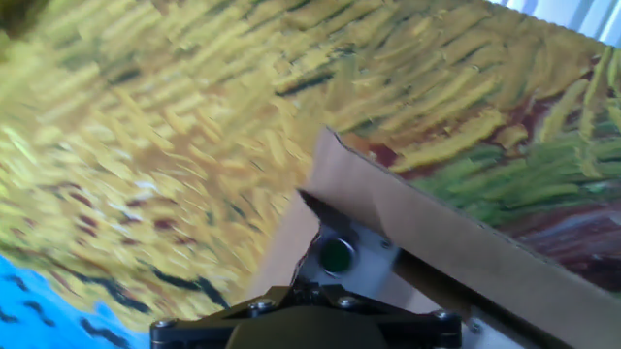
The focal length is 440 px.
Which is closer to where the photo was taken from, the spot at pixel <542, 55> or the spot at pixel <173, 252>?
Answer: spot at pixel <542, 55>
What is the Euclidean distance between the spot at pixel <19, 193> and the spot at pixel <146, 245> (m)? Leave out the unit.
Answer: 0.168
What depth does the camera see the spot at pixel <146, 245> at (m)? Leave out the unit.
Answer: 0.454
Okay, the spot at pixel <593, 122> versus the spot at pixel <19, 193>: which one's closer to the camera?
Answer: spot at pixel <593, 122>
